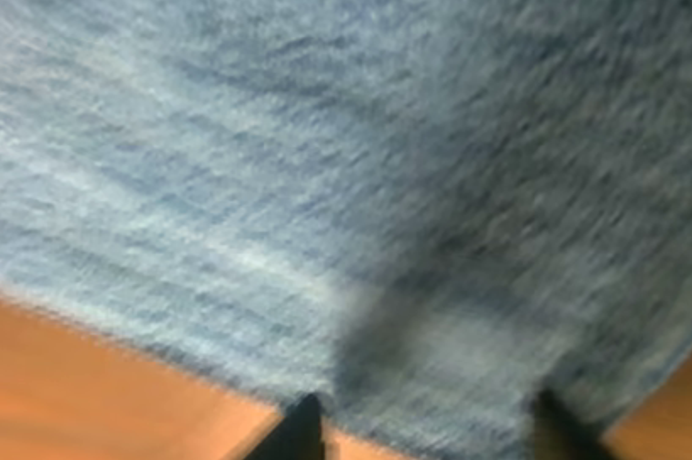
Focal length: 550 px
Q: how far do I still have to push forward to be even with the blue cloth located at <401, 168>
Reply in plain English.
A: Looks like 6 millimetres.
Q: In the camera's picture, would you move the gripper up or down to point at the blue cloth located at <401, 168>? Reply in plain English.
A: It's up.
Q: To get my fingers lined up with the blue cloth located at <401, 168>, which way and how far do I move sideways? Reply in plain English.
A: My estimate is 3 millimetres to the left.
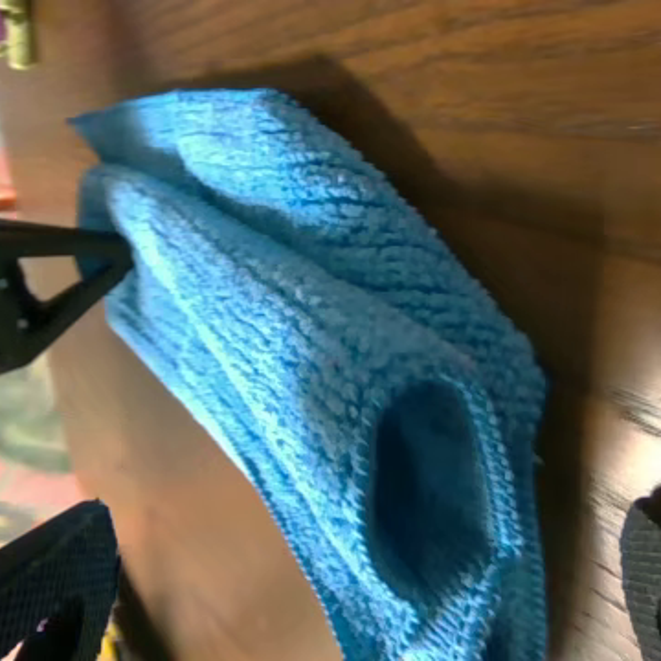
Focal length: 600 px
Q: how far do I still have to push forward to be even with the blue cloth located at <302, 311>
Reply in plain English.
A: Looks like 28 millimetres.
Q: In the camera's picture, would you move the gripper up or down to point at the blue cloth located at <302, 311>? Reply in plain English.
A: It's up.
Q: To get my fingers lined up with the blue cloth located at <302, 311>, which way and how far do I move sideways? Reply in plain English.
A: My estimate is 11 millimetres to the left.
